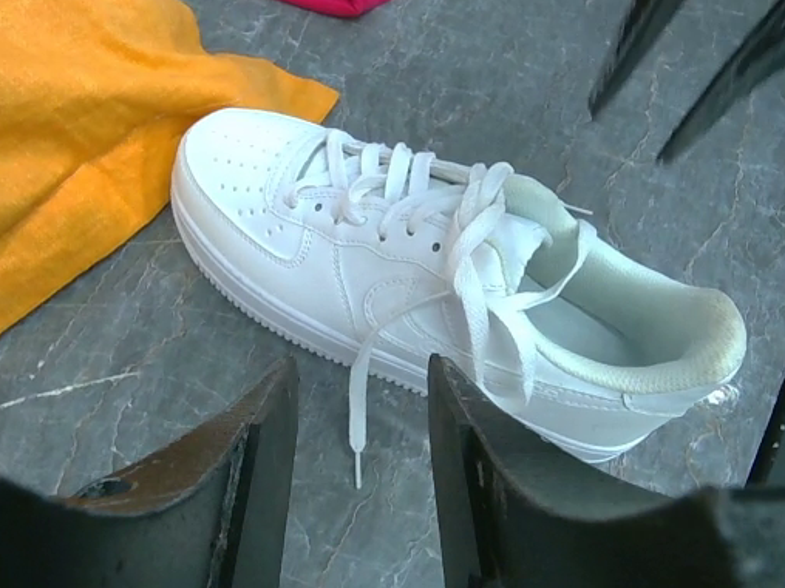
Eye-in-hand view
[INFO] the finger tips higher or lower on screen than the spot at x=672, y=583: higher
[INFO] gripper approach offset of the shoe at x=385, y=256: 9.7 cm
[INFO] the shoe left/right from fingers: right 0.9 cm
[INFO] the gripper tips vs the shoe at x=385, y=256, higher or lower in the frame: lower
